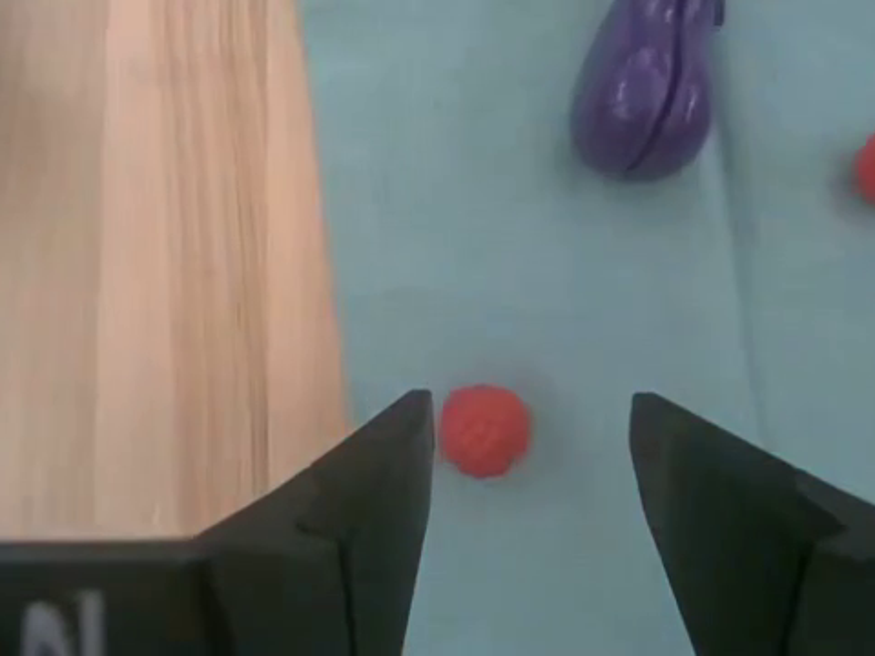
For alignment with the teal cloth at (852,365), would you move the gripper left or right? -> right
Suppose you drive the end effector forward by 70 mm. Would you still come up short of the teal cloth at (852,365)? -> no
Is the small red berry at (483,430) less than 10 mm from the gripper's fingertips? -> no
